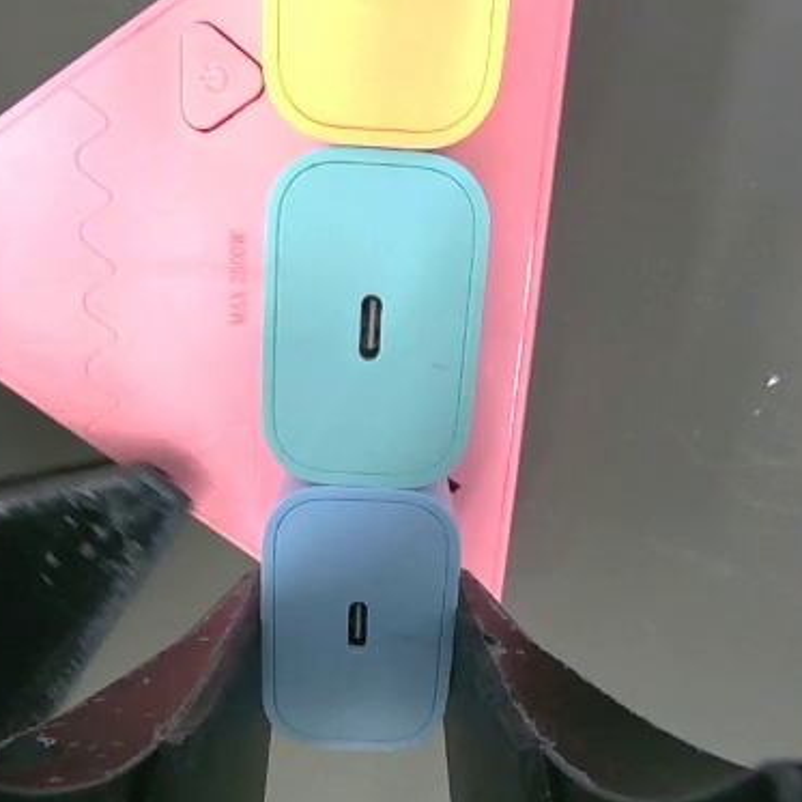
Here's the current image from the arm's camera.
finger-to-yellow plug at (381, 35) gap: 87 mm
forward reach from the gripper tips to the teal plug at (373, 317): 10 mm
the teal plug at (373, 317) lateral displacement from the fingertips: 3 mm right
end effector tip to the blue plug at (355, 618) distance: 20 mm
